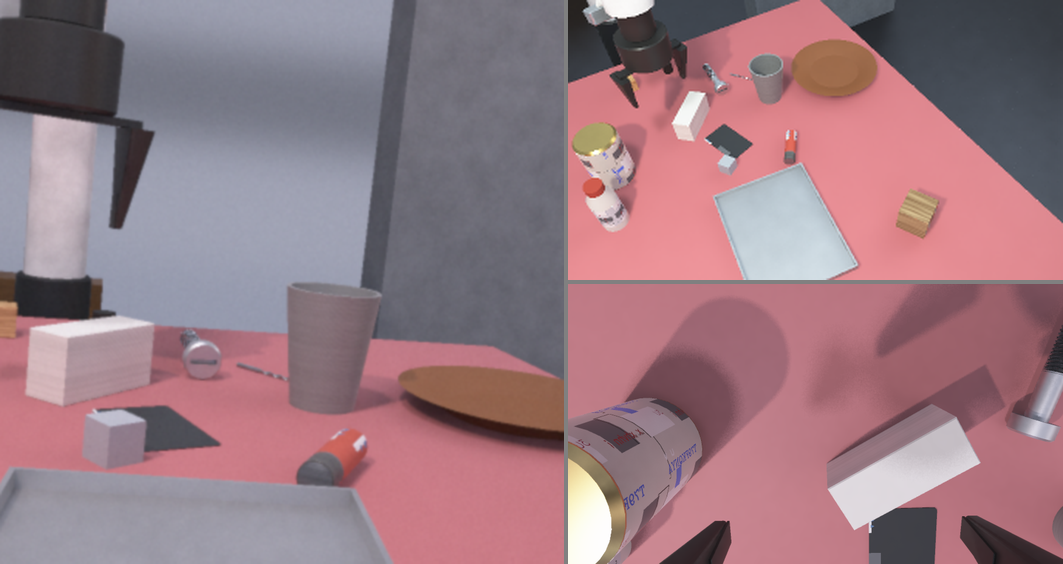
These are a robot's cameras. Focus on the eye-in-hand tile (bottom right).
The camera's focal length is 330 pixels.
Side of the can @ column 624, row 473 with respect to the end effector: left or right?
left
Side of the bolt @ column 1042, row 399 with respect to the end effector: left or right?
right
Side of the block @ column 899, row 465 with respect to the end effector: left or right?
right
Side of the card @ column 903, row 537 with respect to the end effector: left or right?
right
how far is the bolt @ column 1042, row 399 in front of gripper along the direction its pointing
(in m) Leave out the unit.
0.093
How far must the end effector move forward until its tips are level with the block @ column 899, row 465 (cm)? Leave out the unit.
6.9
